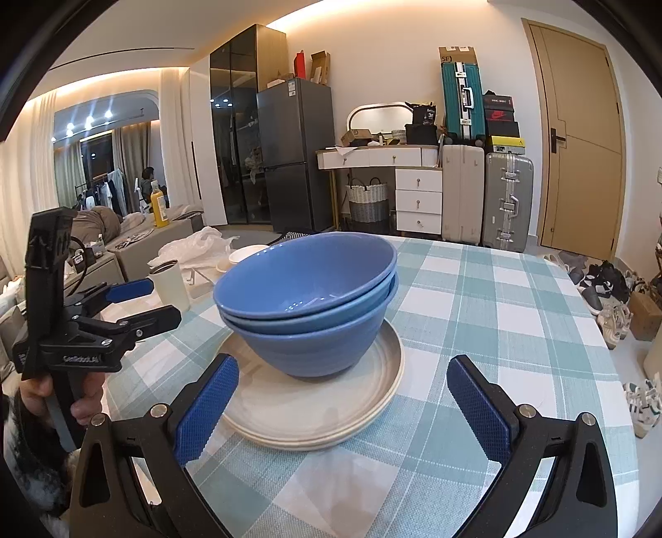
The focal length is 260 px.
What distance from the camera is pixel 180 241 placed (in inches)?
38.92

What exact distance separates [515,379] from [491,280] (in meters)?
0.280

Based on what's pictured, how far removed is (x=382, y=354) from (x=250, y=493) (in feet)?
0.707

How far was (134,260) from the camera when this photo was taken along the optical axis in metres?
0.993

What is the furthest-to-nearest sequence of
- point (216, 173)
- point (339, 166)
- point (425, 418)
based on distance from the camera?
1. point (216, 173)
2. point (339, 166)
3. point (425, 418)

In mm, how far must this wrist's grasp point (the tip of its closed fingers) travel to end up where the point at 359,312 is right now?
71

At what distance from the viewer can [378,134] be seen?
2095 millimetres

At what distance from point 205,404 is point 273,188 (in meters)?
2.819

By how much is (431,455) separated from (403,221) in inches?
83.87

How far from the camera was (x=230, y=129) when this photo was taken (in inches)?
111.82

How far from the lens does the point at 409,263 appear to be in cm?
58.3

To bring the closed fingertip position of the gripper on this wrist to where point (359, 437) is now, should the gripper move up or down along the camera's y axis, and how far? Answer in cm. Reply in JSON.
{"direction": "down", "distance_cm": 11.9}

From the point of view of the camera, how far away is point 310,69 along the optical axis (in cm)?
218.1

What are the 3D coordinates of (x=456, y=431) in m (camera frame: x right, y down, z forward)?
(0.120, 0.152, 0.213)

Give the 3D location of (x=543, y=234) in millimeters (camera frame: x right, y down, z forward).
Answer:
(2091, -523, 1981)

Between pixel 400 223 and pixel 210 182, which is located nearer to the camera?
pixel 400 223

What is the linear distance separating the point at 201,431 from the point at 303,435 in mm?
170

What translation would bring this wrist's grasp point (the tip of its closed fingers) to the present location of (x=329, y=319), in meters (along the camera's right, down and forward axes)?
(-0.011, -0.011, 0.056)

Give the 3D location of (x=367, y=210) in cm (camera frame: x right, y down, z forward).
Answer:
(22.9, -68.0, 223.5)

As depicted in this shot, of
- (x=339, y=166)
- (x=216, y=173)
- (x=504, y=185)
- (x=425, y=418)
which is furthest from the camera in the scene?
(x=216, y=173)

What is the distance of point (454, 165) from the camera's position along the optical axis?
1.678 m

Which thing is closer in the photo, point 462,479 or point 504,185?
point 462,479

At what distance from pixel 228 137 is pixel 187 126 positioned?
0.870 m

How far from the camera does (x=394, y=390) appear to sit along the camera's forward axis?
221 millimetres

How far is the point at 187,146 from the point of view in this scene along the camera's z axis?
299.1 centimetres

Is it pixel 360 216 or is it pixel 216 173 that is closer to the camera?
pixel 360 216

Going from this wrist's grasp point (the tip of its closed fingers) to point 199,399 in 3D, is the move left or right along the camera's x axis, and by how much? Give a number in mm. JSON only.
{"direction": "left", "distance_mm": 52}
